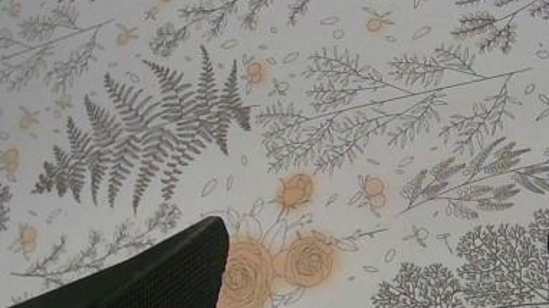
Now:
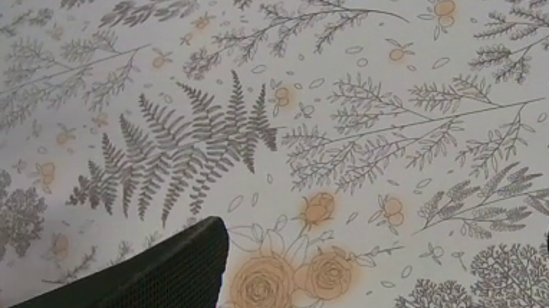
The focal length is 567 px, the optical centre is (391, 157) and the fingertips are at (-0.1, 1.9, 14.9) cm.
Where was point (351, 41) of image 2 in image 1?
[326, 11]
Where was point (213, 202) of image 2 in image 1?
[185, 186]
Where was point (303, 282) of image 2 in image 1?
[283, 269]
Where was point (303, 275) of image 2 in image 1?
[282, 261]
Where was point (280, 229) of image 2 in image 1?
[257, 214]
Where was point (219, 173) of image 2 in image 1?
[191, 156]
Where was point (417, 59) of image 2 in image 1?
[396, 29]
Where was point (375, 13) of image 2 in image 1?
out of view
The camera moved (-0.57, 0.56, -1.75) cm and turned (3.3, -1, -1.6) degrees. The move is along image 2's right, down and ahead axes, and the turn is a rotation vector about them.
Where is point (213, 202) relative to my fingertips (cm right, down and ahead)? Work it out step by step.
In image 1: (185, 186)
Lens distortion: small
Without the rotation = (185, 186) rotated by (-3.3, 1, 1.6) degrees = (194, 213)
Shift in x = 194 − 213 = -19 px
Pixels from centre = 194 − 391 = -197 px
Depth = (focal length × move right − pixels from centre × move ahead) ÷ shift = (567 × (-0.57) − (-197) × (-1.75)) ÷ (-19) = (-323.19 − 344.75) ÷ (-19) = -667.94 ÷ (-19) = 35.2 cm
Right of the camera = (x − centre x) × depth ÷ focal length = (213 − 391) × 35.2 ÷ 567 = -11.1 cm
Down from the camera = (y − centre y) × depth ÷ focal length = (202 − 157) × 35.2 ÷ 567 = 2.8 cm
From the fingertips = (right, down, depth) − fingertips = (-11.1, 2.8, 35.2) − (-0.1, 1.9, 14.9) = (-11.0, 0.9, 20.3) cm
Would the fingertips close on that exact spot? no
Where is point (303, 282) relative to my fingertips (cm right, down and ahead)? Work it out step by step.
In image 1: (283, 269)
Lens distortion: small
Without the rotation = (283, 269) rotated by (-3.3, 1, 1.6) degrees = (288, 300)
Shift in y = 300 − 282 = 18 px
Pixels from centre = 300 − 157 = 143 px
Depth = (focal length × move down − pixels from centre × move ahead) ÷ shift = (567 × 0.56 − 143 × (-1.75)) ÷ 18 = (317.52 − (-250.25)) ÷ 18 = 567.77 ÷ 18 = 31.5 cm
Right of the camera = (x − centre x) × depth ÷ focal length = (303 − 391) × 31.5 ÷ 567 = -4.9 cm
Down from the camera = (y − centre y) × depth ÷ focal length = (282 − 157) × 31.5 ÷ 567 = 6.9 cm
From the fingertips = (right, down, depth) − fingertips = (-4.9, 6.9, 31.5) − (-0.1, 1.9, 14.9) = (-4.8, 5.0, 16.6) cm
Would the fingertips close on that exact spot? no
